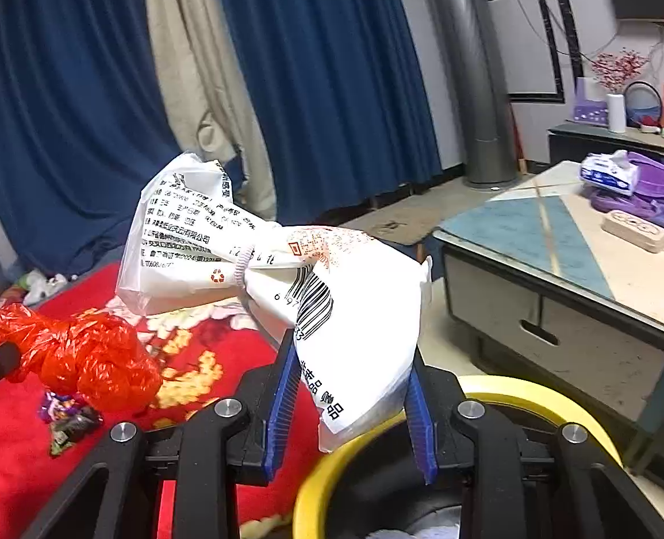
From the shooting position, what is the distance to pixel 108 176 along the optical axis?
59.99 inches

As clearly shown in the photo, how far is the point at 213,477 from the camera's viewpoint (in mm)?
57

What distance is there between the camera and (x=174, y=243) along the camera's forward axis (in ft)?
0.449

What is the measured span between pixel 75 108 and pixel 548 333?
83.79 inches

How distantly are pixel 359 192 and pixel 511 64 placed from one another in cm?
135.5

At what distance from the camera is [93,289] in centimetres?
63.5

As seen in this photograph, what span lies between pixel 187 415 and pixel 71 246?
1.590 meters

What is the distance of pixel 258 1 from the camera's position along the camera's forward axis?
1.484 metres

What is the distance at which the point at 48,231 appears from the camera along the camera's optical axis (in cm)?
132.3

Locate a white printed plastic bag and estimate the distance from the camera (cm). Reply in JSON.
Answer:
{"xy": [295, 274], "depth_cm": 12.4}

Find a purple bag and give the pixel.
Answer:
(663, 199)

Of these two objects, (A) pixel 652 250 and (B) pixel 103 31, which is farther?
(B) pixel 103 31

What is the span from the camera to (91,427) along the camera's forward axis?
0.889ft

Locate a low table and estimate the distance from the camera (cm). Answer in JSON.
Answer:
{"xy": [640, 291], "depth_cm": 42.4}

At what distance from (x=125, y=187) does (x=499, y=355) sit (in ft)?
5.983

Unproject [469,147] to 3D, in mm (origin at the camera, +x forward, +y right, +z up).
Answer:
(2111, 909, 802)

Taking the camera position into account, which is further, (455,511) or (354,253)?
(455,511)

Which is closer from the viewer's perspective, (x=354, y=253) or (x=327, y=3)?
(x=354, y=253)

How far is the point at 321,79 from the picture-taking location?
178.5 cm

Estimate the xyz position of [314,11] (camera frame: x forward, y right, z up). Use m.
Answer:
(1.627, -0.119, 1.475)
